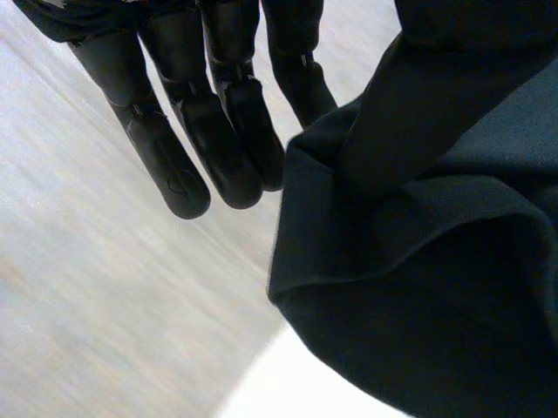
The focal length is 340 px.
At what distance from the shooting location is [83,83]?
56.6 cm

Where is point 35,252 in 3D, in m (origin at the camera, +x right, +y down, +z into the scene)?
(-0.367, 0.062, 0.508)

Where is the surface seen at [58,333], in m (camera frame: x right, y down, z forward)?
(-0.329, 0.182, 0.505)

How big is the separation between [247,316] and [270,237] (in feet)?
0.493

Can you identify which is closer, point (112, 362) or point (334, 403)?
point (334, 403)

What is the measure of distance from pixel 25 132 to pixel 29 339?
1.021ft

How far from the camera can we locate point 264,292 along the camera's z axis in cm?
63.0

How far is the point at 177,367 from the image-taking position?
558mm

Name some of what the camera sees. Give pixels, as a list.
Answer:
- cloth (418, 260)

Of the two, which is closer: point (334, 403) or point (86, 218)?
point (334, 403)

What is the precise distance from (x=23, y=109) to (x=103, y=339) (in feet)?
1.245

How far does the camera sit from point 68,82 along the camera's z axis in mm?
558

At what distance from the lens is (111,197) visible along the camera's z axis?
55.7 centimetres

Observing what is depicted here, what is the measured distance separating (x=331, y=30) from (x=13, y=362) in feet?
2.783

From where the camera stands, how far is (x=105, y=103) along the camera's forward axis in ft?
1.886

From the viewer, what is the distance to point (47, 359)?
0.497 m

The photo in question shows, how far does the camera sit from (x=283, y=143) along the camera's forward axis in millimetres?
687
